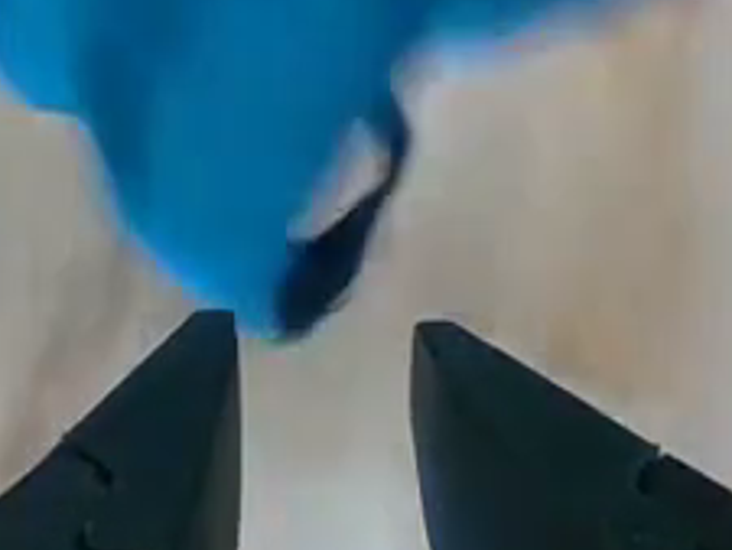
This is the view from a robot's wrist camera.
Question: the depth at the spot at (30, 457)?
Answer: 306 millimeters.

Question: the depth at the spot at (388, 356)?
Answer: 335 millimeters.

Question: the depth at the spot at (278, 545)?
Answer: 311 millimeters.

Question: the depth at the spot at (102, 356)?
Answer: 320 millimeters.

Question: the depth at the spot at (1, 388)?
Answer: 311 millimeters.

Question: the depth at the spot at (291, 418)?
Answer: 324 millimeters.

